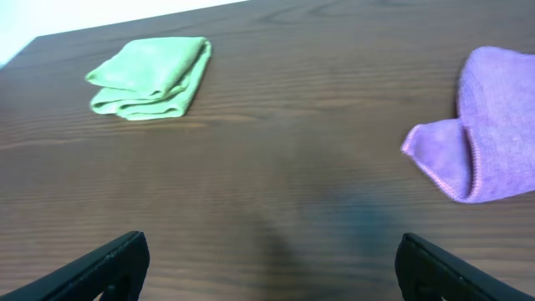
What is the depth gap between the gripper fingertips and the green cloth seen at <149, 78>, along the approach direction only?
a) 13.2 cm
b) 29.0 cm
b

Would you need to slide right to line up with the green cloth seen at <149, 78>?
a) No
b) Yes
a

